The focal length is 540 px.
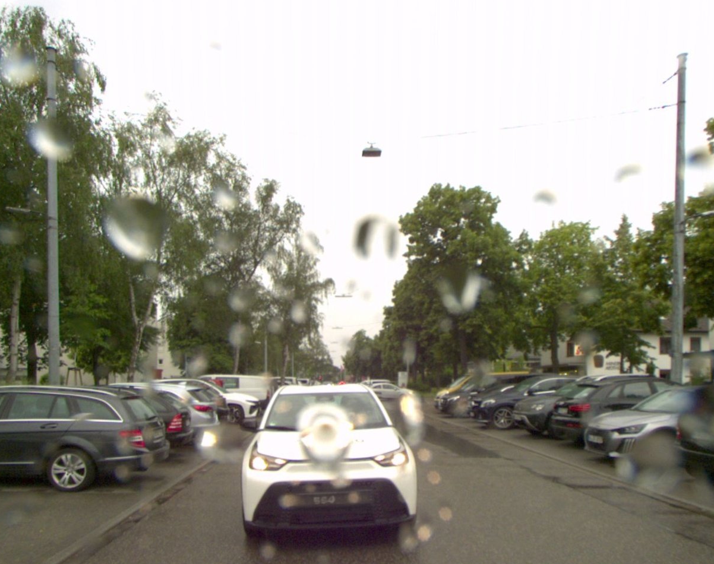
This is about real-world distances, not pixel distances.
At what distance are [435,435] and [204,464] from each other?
7.85 meters

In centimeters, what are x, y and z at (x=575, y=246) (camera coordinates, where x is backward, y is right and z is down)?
(-3454, 1324, -193)

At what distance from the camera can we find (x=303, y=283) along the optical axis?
132ft

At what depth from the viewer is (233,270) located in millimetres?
35989

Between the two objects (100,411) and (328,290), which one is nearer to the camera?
(100,411)

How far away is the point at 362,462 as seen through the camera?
4807 millimetres

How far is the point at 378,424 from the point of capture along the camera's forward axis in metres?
5.78

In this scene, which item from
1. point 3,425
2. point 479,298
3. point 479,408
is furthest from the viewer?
point 479,298

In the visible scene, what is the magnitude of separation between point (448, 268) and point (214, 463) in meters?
24.6

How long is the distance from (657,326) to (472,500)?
2452cm

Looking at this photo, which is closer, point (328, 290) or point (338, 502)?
point (338, 502)

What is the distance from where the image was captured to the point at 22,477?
22.5 ft

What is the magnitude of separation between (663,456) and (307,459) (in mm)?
7458

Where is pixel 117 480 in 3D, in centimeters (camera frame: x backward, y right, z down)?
(-696, -332, 271)

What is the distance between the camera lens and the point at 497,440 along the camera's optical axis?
14744 mm

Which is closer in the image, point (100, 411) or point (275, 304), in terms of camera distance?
point (100, 411)

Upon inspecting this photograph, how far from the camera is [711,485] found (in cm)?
811

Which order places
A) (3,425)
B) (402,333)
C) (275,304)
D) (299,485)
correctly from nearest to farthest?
1. (299,485)
2. (3,425)
3. (275,304)
4. (402,333)

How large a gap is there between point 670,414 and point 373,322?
6229 cm

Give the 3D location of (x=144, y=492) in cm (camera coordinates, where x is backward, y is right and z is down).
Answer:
(-769, -326, 318)

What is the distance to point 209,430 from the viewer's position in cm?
1219

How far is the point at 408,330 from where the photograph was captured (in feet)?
173

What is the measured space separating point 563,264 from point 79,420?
1331 inches
